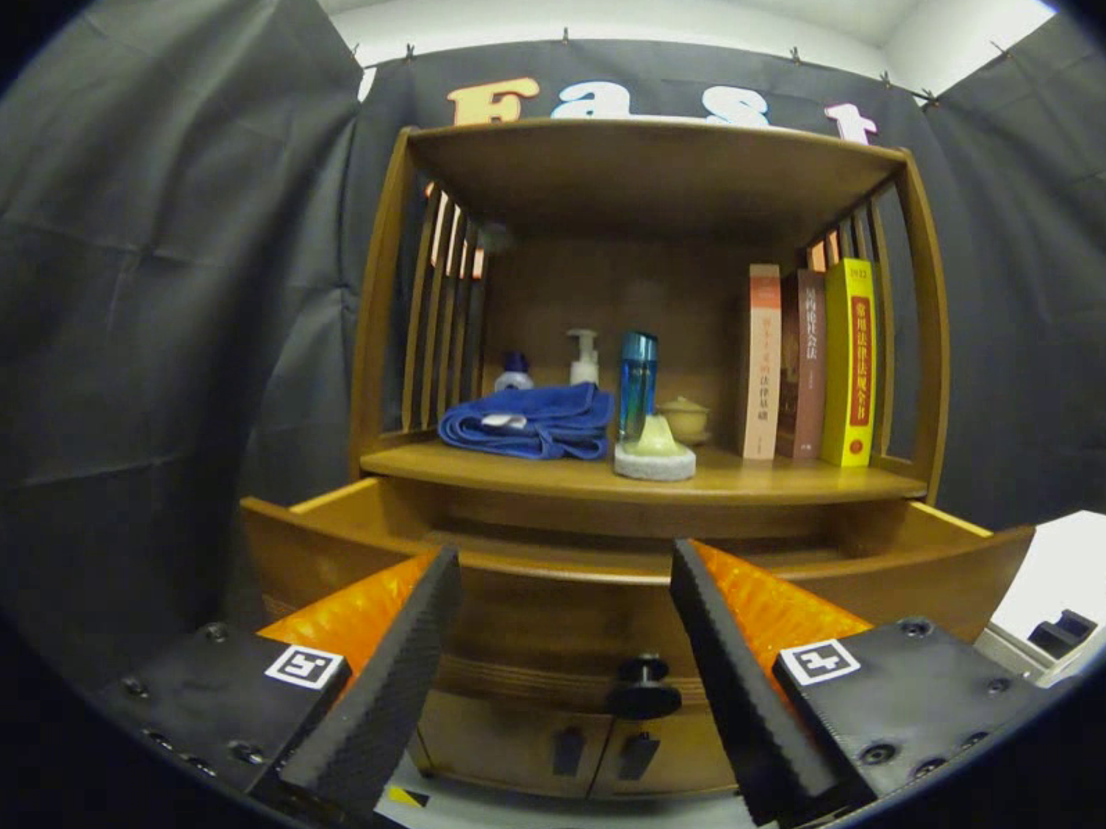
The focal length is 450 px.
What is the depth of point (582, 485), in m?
0.38
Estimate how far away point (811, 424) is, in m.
0.52
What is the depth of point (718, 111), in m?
1.06
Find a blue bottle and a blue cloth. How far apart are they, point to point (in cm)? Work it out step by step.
Blue bottle: at (639, 344), depth ~ 67.3 cm
Blue cloth: at (566, 413), depth ~ 51.6 cm
Difference in the image plane ~ 15.2 cm
Depth difference = 67.3 - 51.6 = 15.7 cm
Straight-line distance = sqrt(difference in the image plane**2 + depth difference**2) = sqrt(15.2**2 + 15.7**2) = 21.9 cm
